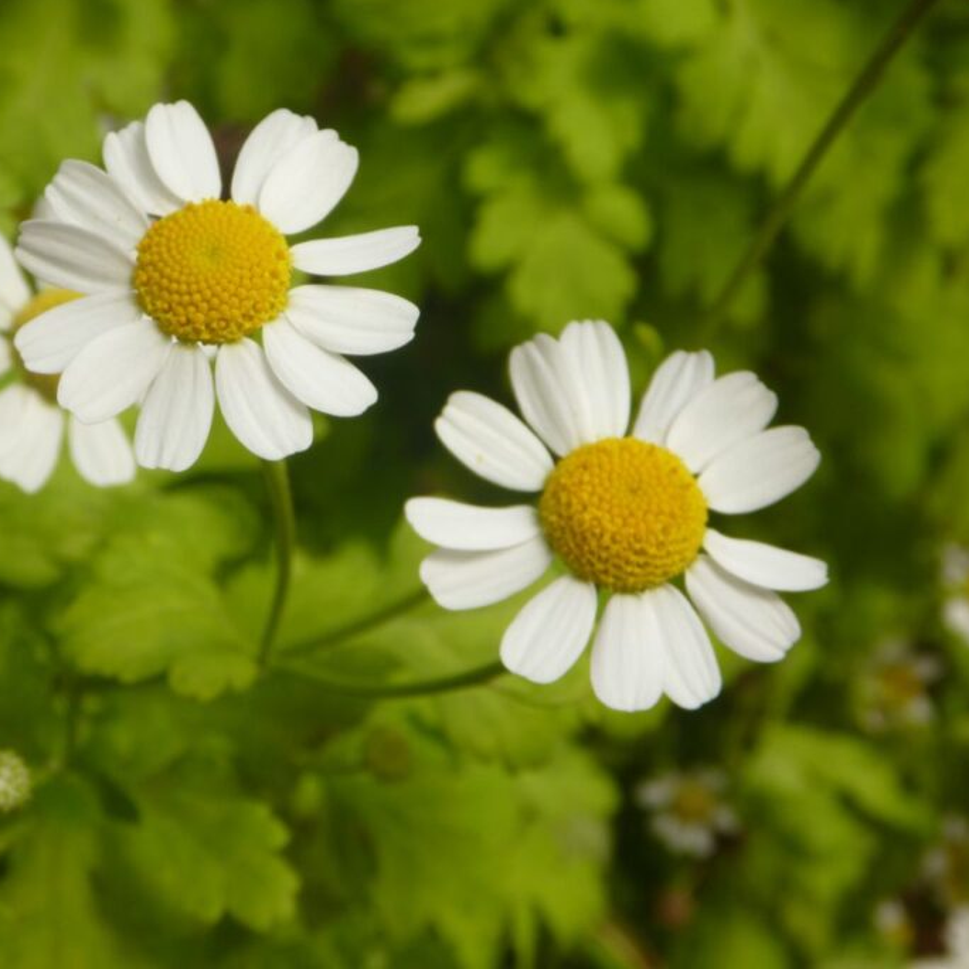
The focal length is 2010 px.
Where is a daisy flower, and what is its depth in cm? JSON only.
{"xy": [621, 517], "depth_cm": 9.5}
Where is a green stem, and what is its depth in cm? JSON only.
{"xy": [820, 148], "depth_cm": 11.4}
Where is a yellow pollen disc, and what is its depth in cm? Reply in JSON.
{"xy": [624, 513], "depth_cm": 9.5}
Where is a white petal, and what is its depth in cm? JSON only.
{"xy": [483, 573], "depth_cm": 9.5}
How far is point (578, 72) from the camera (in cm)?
13.9
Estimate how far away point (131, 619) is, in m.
0.110
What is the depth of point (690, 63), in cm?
13.9
